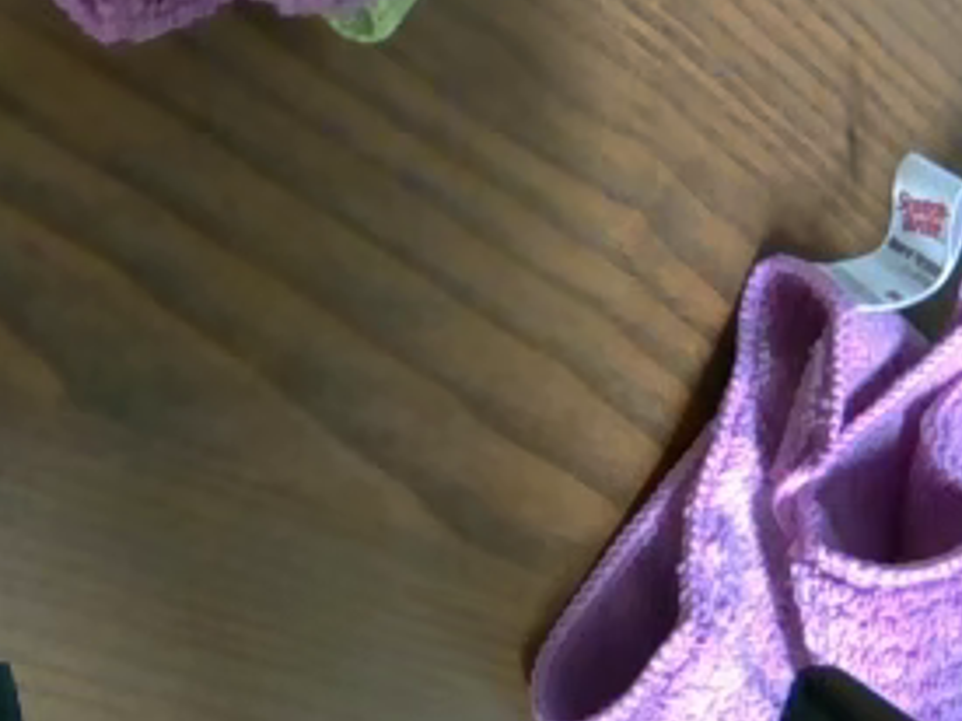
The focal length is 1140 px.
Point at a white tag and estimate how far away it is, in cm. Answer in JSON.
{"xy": [886, 278], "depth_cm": 22.3}
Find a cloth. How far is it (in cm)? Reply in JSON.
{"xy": [932, 519], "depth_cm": 22.1}
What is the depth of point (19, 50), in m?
0.160
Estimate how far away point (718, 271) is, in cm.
23.1
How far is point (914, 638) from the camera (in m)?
0.201
